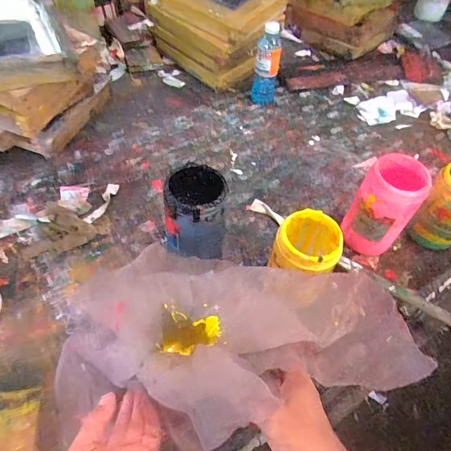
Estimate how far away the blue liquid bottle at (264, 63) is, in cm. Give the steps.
Edge pixels: (274, 20), (262, 105)
Actual span ≈ 20.3 cm
Apparent span = √((274 - 262)² + (105 - 20)²) = 86 px
Focal length ≈ 390 px
Depth = focal length · actual span / apparent span = 390 · 20.3 / 86 = 92.1 cm
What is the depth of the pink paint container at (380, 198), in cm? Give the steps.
Edge pixels: (415, 158), (351, 249)
Actual span ≈ 19.1 cm
Apparent span = √((415 - 351)² + (249 - 158)²) = 111 px
Depth = focal length · actual span / apparent span = 390 · 19.1 / 111 = 67.1 cm
